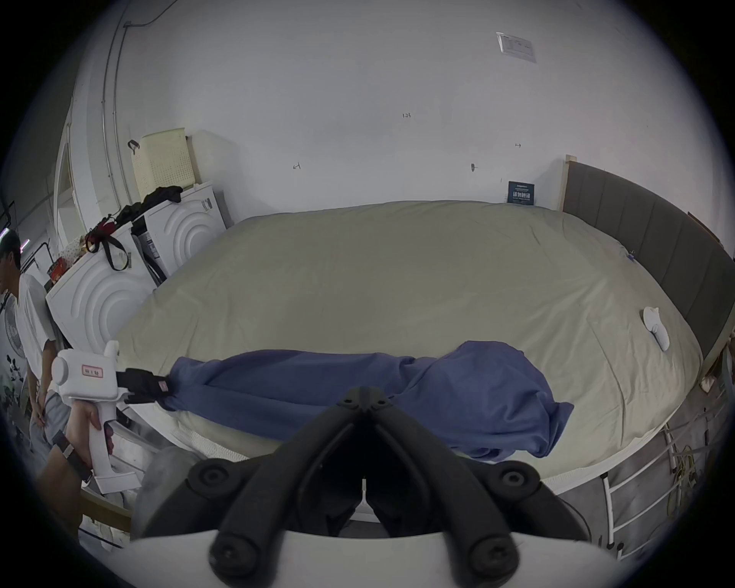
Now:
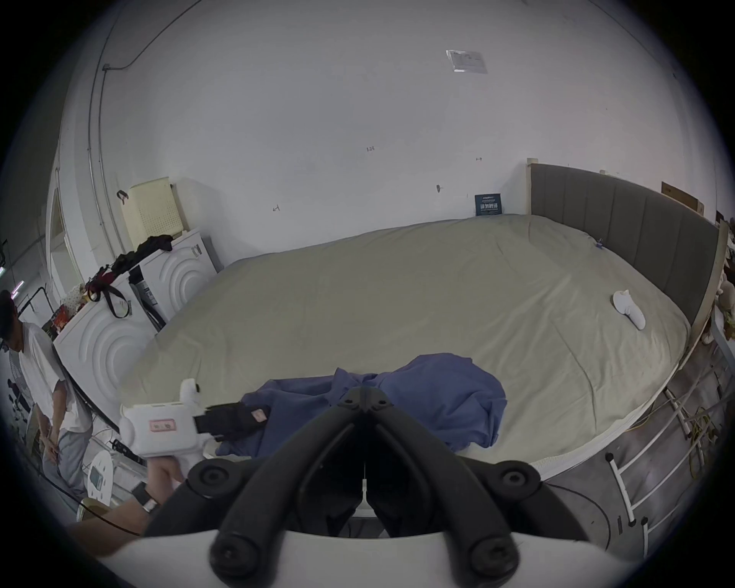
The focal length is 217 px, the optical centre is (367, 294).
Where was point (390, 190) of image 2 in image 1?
[422, 161]
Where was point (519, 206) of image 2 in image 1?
[551, 201]
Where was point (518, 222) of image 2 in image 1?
[551, 217]
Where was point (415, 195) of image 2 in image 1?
[448, 170]
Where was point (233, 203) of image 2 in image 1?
[251, 157]
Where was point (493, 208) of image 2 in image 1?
[525, 197]
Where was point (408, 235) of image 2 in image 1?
[438, 210]
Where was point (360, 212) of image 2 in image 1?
[387, 180]
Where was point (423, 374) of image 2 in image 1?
[479, 365]
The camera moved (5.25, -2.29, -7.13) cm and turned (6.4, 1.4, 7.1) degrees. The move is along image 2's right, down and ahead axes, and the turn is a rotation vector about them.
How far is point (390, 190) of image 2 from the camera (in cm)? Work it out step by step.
In image 1: (422, 161)
Lens distortion: too large to triangulate
Depth ≈ 112.8 cm
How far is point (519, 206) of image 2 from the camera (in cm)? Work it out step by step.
In image 1: (551, 201)
Lens distortion: too large to triangulate
Depth ≈ 108.8 cm
